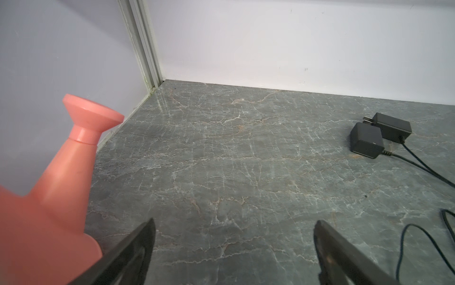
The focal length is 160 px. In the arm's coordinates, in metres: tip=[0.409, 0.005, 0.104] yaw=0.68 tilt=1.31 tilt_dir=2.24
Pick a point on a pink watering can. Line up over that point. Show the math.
Pink watering can: pixel (62, 184)
Spot straight below the gripper: (227, 273)
Gap right in the image ~ -0.129 m
Gap up in the image ~ 0.036 m
Image right, in the arm's axes = (cos(yaw), sin(yaw)) = (cos(0.68), sin(0.68)) = (0.778, 0.629)
Image up, in the arm's axes = (-sin(yaw), cos(yaw)) = (-0.629, 0.778)
Move = gap right * image right + gap up * image up = -0.129 * (0.778, 0.629) + 0.036 * (-0.629, 0.778) = (-0.123, -0.053) m
New position = tip + move = (0.409, 0.005) + (-0.123, -0.053) = (0.286, -0.048) m
Length of the move = sqrt((-0.123)**2 + (-0.053)**2) = 0.134 m
Already lined up (within 0.02 m)? 0.134 >= 0.02, so no
